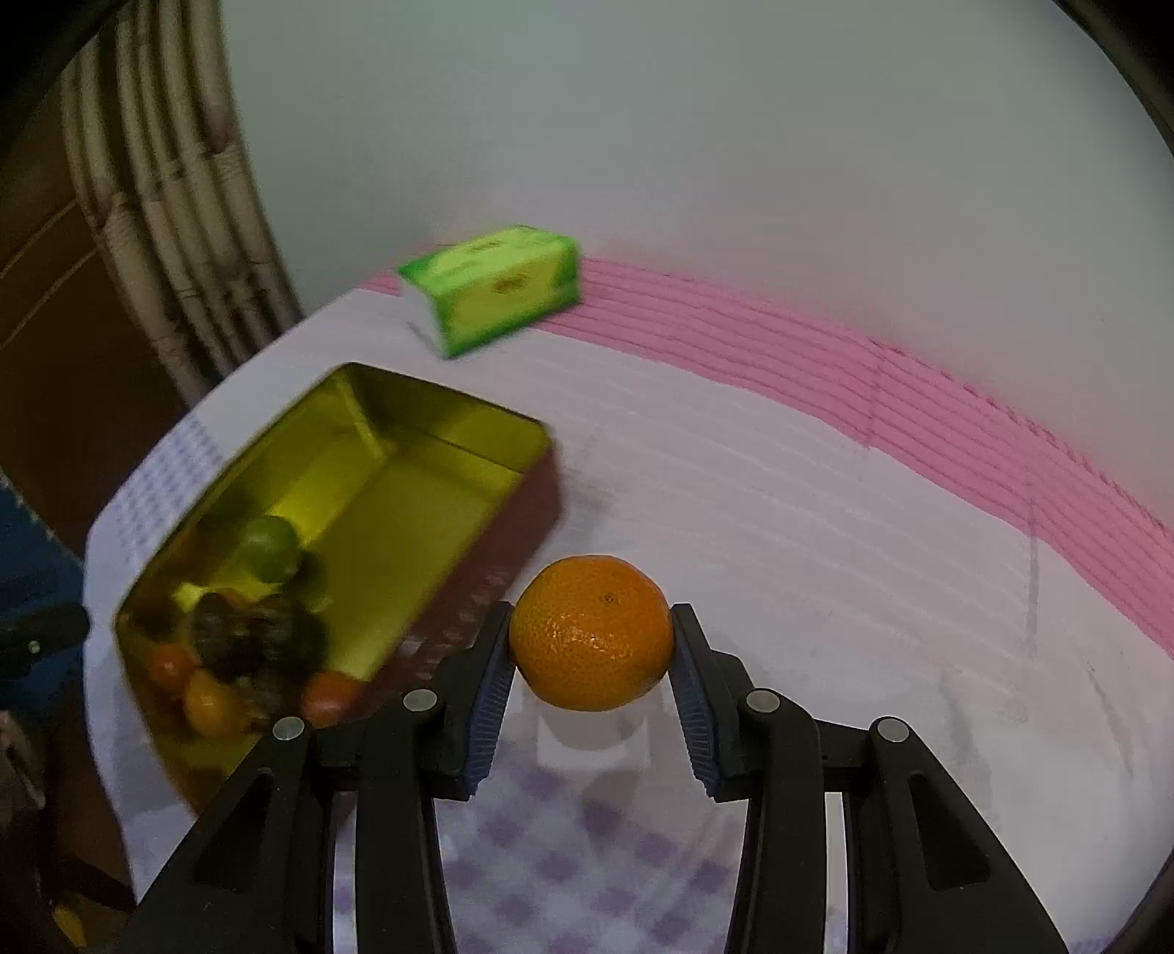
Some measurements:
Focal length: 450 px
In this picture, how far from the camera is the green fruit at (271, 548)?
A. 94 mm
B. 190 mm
B.
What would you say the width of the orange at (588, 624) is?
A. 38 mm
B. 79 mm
A.
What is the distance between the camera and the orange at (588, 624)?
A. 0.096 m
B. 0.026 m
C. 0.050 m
A.
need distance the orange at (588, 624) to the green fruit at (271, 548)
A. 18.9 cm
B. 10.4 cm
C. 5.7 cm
A.
